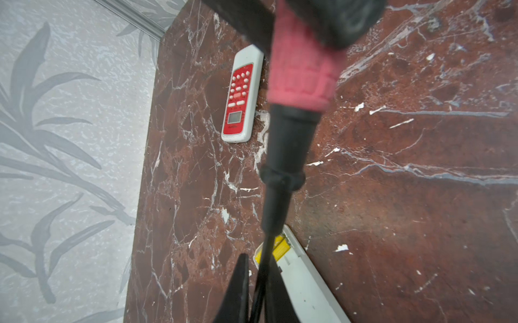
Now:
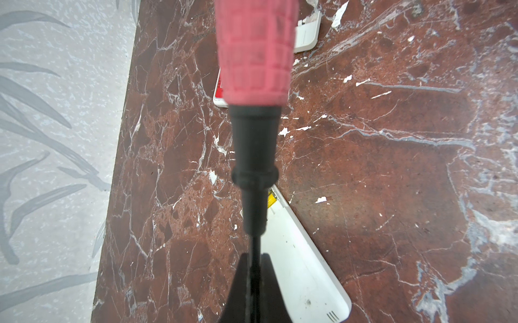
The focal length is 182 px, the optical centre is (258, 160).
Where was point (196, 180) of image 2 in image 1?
[209, 218]
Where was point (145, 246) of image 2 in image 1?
[164, 286]
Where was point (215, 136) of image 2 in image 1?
[226, 172]
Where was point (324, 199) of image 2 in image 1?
[346, 247]
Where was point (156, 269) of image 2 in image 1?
[175, 312]
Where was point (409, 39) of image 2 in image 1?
[429, 58]
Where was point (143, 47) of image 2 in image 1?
[161, 88]
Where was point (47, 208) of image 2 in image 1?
[80, 246]
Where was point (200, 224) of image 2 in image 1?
[215, 266]
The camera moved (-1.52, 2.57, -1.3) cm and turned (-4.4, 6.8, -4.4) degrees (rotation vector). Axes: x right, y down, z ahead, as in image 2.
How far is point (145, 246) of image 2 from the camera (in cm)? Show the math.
In image 1: (164, 286)
Lens distortion: small, but non-square pixels can throw off triangulation
Depth by eye ≈ 33.9 cm
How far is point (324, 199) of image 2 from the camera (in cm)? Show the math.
In image 1: (346, 247)
Lens distortion: small, but non-square pixels can throw off triangulation
Depth by eye ≈ 17.9 cm
